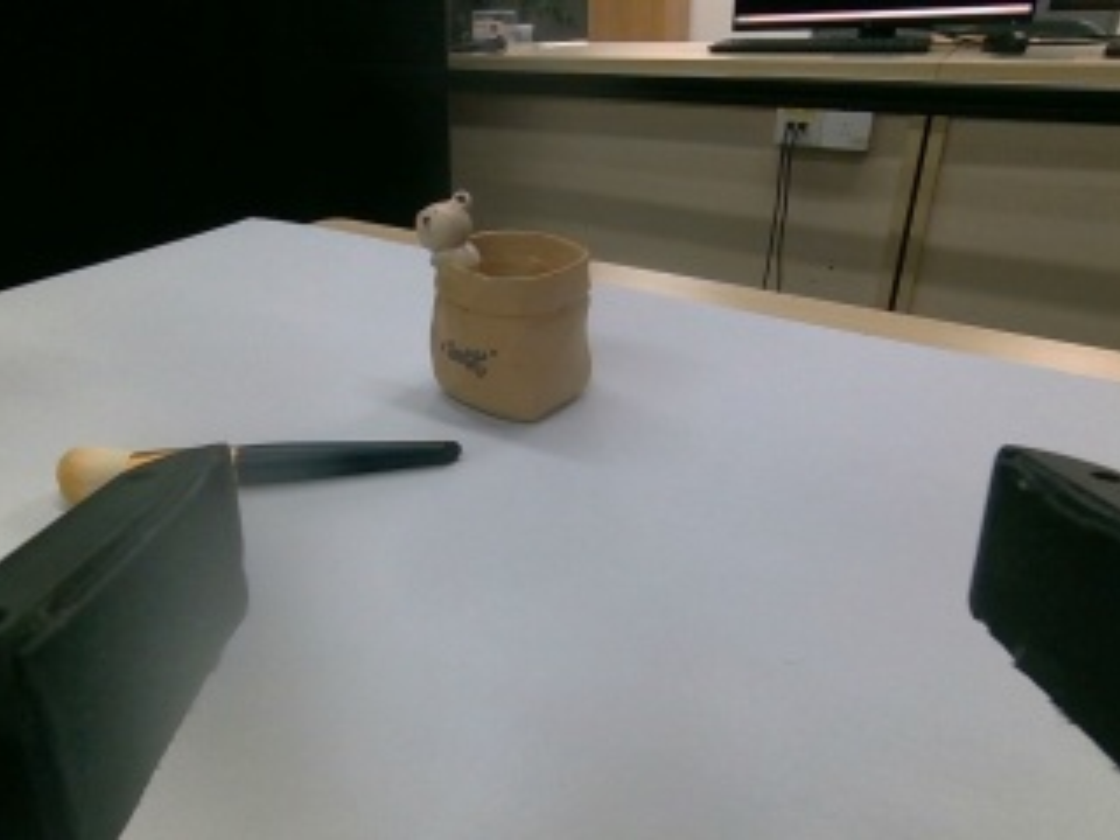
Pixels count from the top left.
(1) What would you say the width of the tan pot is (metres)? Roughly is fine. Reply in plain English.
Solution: The span of the tan pot from edge to edge is 0.08m.
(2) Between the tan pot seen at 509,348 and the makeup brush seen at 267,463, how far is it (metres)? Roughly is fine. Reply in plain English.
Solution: Measured point to point, the makeup brush seen at 267,463 and the tan pot seen at 509,348 are 0.12m apart.
